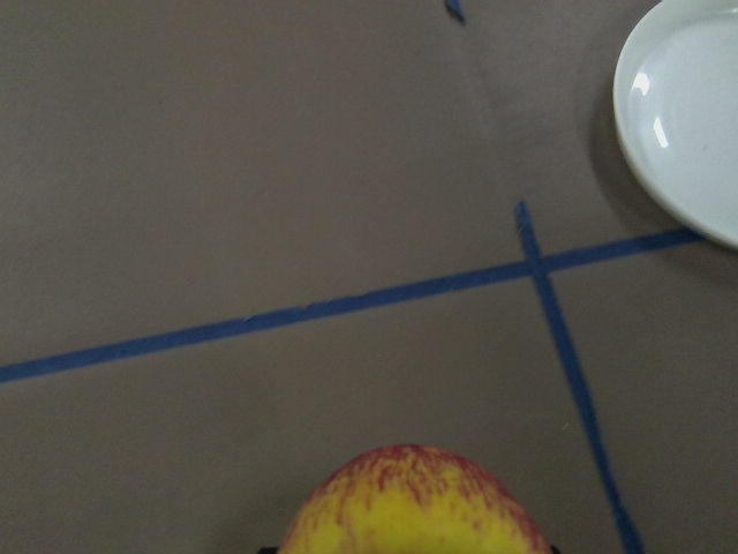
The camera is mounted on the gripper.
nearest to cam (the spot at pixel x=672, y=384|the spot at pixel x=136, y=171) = spot at pixel x=672, y=384
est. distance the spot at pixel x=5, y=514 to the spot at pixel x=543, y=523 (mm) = 285
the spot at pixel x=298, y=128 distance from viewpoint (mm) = 334
